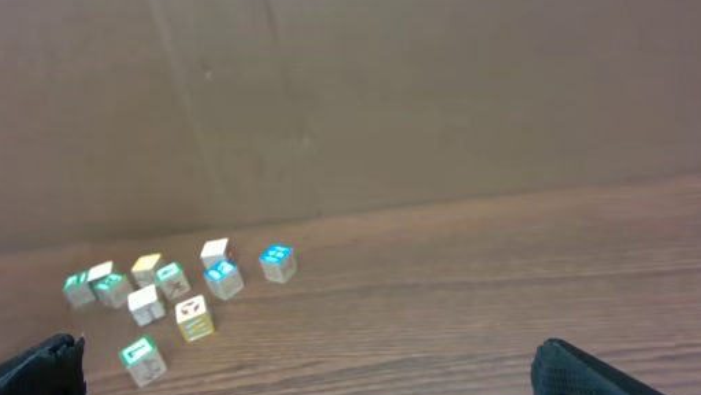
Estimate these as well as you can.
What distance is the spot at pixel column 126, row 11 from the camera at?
I'd say 0.518 metres.
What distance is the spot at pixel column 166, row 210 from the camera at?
I'd say 0.662 metres.
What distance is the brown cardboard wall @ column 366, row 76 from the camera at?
I'd say 0.528 metres.
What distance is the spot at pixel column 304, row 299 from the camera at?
I'd say 0.483 metres.
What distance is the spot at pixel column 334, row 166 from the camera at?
I'd say 0.592 metres.
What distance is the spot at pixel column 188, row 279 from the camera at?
I'd say 0.559 metres.
